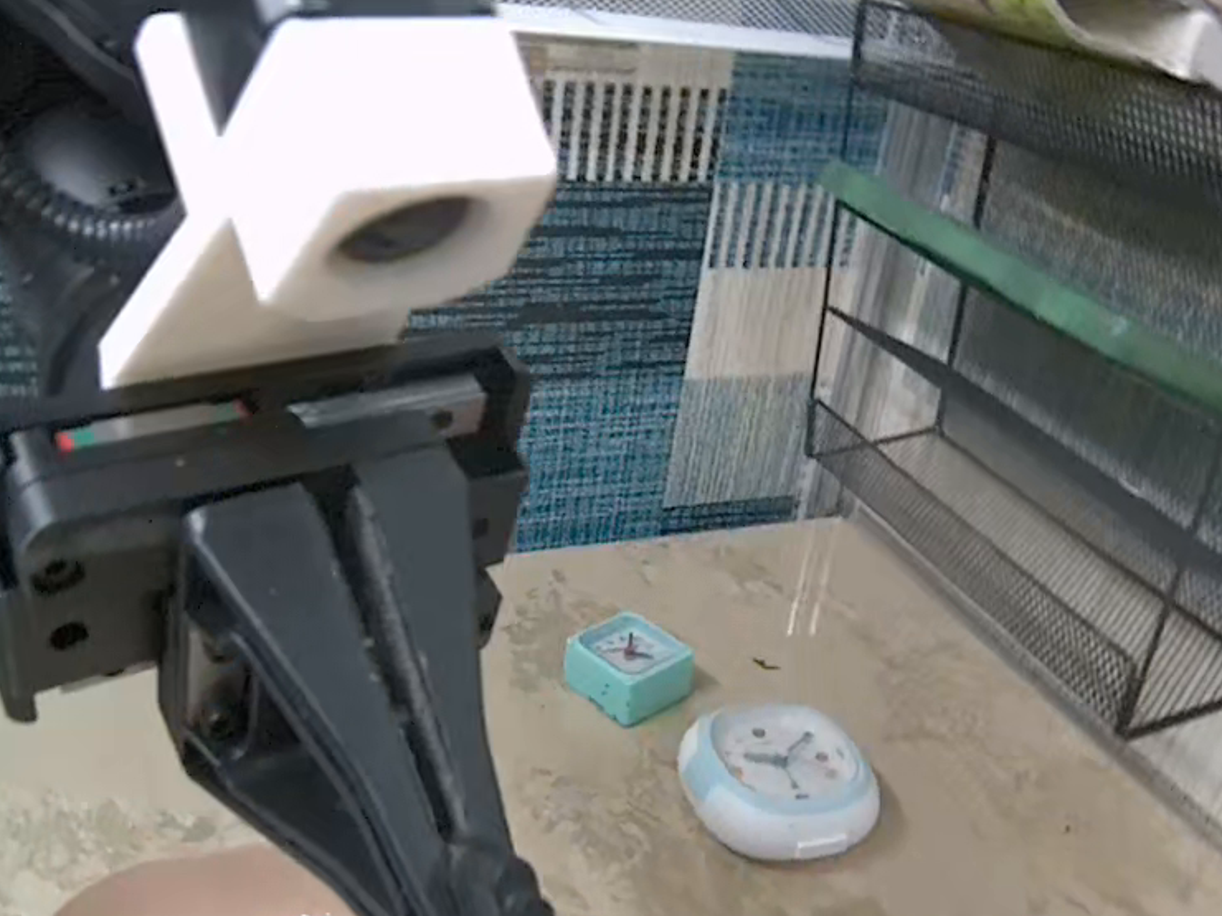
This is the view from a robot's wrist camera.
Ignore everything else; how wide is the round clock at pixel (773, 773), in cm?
10.4 cm
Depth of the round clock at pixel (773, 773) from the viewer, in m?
About 0.613 m.
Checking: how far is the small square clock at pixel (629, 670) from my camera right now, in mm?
It's roughly 689 mm from the lens.
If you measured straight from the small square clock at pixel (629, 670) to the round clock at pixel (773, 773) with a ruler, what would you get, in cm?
Roughly 11.6 cm.
